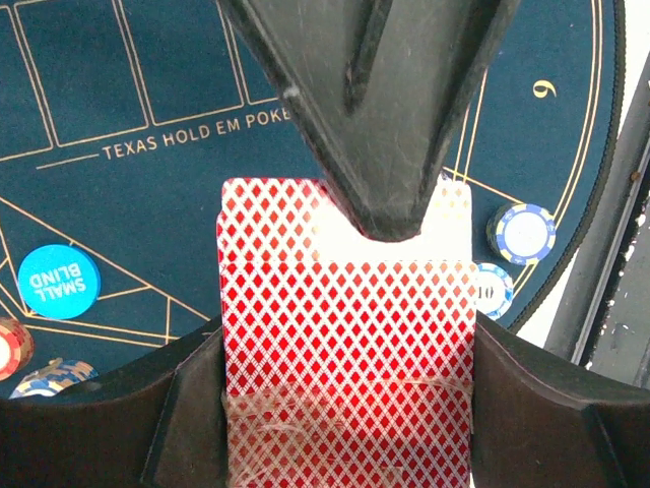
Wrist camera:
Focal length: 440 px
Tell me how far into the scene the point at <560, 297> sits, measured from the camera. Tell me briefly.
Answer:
The distance from the camera to the point at <560, 297> is 306 millimeters.
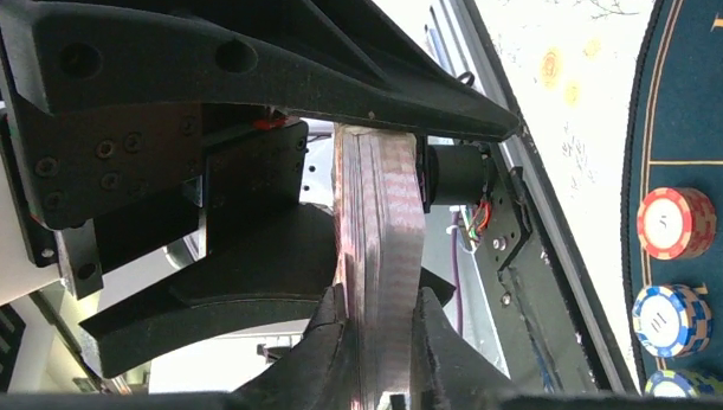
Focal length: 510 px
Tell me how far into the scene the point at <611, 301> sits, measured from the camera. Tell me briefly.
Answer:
The distance from the camera to the point at <611, 301> is 345 millimeters.
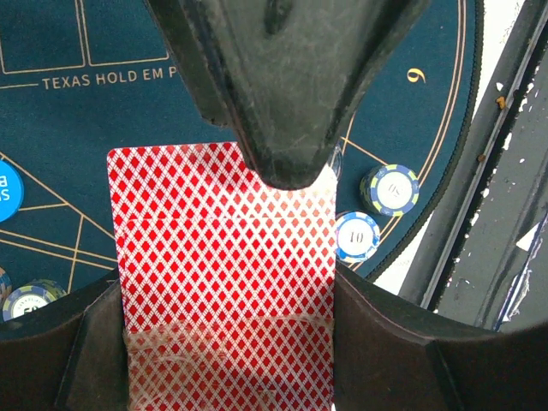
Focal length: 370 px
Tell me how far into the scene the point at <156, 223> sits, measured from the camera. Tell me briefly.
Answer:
The distance from the camera to the point at <156, 223> is 103 millimeters.
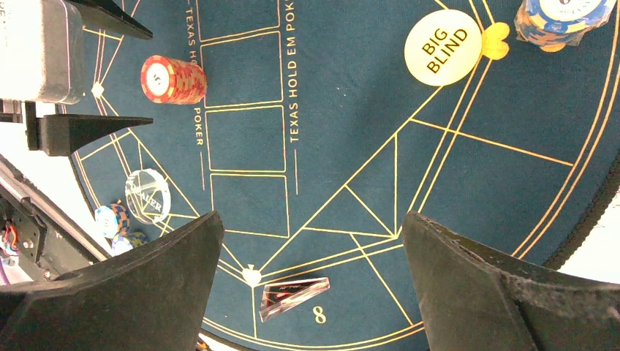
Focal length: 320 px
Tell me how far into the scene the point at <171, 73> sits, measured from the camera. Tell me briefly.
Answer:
The distance from the camera to the point at <171, 73> is 268 millimeters.
